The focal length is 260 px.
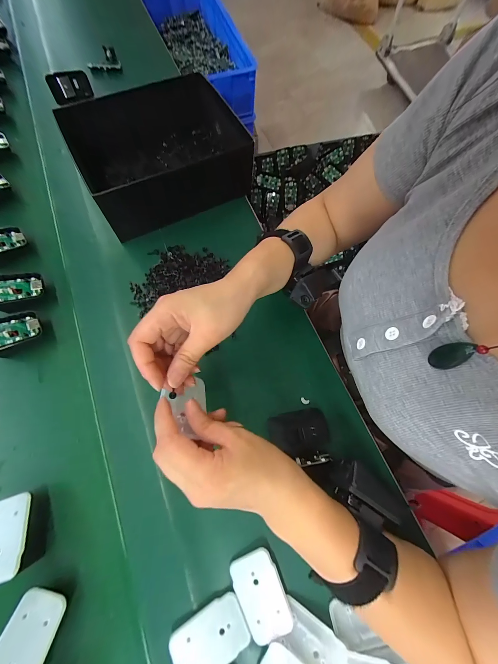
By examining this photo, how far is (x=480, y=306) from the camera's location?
168mm

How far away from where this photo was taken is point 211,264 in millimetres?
382

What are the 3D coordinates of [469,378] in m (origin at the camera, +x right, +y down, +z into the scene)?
(0.149, 0.031, 0.172)

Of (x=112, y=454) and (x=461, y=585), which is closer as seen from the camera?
(x=461, y=585)

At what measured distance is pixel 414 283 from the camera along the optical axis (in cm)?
20.6

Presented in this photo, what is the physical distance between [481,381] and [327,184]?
63.6cm

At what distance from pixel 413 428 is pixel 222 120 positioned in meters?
0.49

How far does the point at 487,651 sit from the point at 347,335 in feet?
0.80

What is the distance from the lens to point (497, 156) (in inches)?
6.10

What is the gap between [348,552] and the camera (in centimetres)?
19.3

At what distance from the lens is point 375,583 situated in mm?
189

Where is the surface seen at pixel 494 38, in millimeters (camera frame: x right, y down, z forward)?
(153, -182, 159)

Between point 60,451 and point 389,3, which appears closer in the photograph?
point 60,451

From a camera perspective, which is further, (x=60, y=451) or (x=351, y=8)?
(x=351, y=8)

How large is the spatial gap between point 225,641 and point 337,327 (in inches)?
14.28

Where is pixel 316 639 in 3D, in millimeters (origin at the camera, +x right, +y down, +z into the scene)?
(62, 284, 236)

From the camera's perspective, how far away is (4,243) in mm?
358

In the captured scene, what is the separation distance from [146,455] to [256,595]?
7.33 inches

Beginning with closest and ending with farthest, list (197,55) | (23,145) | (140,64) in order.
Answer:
(23,145) → (140,64) → (197,55)

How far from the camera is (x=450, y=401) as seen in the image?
0.18 metres

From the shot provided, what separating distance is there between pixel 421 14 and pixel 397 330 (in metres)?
2.22

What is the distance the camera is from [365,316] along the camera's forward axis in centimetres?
24.5

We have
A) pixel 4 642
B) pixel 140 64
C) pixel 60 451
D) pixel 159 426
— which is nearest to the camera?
pixel 159 426
